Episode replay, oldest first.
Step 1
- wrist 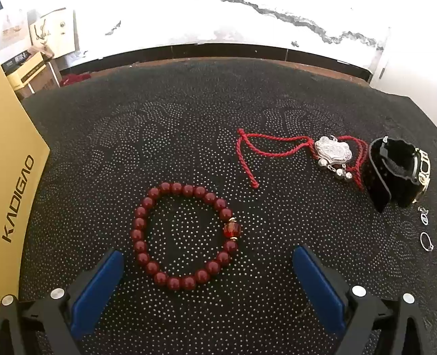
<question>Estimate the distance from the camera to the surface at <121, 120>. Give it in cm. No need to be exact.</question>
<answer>18 centimetres.</answer>
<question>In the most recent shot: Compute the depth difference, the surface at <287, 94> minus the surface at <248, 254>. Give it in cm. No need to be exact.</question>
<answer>10 centimetres.</answer>
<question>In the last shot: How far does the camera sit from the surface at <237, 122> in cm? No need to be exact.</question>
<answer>18 centimetres.</answer>
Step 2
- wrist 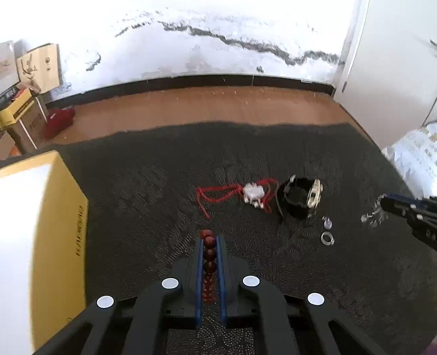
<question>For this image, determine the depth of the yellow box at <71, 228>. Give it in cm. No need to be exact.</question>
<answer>20 centimetres.</answer>
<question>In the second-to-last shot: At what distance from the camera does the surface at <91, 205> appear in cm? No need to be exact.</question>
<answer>13 centimetres.</answer>
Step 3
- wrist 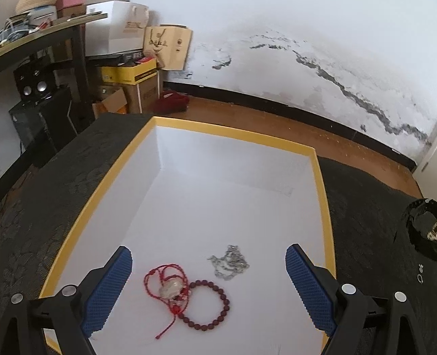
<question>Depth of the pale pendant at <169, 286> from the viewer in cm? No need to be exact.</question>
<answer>22 centimetres.</answer>
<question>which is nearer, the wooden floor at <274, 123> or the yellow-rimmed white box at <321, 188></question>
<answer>The yellow-rimmed white box.</answer>
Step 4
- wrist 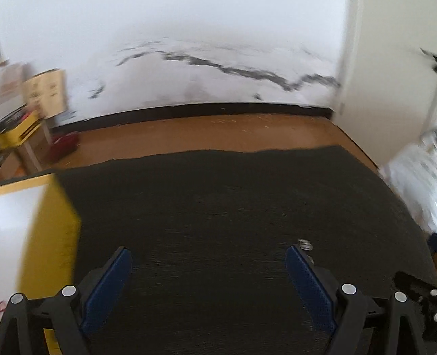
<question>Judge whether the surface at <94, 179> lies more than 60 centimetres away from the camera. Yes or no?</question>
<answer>No.</answer>
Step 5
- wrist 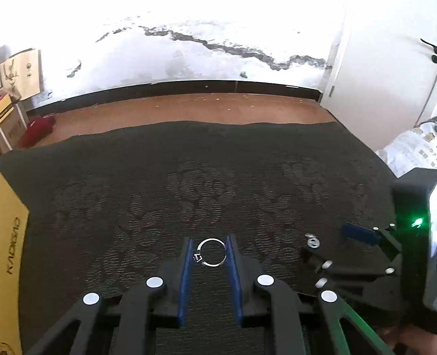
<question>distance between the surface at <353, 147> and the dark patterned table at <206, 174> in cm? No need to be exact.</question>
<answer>34 centimetres.</answer>
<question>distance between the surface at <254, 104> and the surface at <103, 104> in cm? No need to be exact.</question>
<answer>110 centimetres.</answer>
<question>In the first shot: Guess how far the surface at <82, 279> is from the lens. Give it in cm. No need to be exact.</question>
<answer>7 centimetres.</answer>
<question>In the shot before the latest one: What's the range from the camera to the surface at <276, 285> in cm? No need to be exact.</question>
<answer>24 centimetres.</answer>
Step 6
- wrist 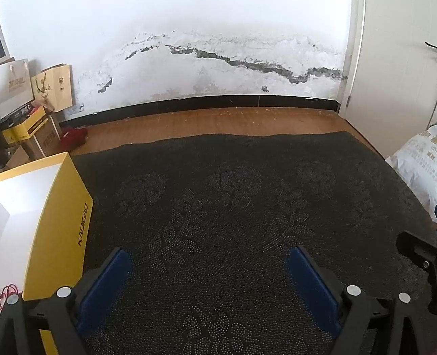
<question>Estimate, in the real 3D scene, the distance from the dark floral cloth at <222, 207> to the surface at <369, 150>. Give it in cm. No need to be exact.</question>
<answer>45 centimetres.</answer>
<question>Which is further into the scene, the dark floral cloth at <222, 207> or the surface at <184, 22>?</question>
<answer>The surface at <184, 22>.</answer>
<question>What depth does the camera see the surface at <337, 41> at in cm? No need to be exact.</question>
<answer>125 centimetres.</answer>
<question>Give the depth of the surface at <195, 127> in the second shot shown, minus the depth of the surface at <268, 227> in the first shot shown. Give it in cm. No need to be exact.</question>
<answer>29 centimetres.</answer>
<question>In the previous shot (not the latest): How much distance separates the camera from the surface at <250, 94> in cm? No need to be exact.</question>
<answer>154 centimetres.</answer>
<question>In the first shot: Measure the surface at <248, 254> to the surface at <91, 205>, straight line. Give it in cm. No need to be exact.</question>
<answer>11 centimetres.</answer>
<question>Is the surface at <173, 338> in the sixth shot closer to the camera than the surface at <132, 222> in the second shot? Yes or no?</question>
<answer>Yes.</answer>
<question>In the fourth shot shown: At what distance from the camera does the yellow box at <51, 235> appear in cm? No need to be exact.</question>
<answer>20 centimetres.</answer>
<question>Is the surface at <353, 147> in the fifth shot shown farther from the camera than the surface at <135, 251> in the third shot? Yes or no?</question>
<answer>Yes.</answer>
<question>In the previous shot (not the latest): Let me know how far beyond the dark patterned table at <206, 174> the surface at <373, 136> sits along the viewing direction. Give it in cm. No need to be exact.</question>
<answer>90 centimetres.</answer>
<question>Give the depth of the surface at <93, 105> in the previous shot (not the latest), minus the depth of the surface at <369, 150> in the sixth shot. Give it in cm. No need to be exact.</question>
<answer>81 centimetres.</answer>
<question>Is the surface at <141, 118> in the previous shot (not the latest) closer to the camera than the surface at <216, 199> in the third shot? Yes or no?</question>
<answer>No.</answer>
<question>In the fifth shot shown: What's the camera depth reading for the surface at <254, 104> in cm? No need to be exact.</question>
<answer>142 centimetres.</answer>
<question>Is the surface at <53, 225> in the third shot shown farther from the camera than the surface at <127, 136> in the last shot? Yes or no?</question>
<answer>No.</answer>
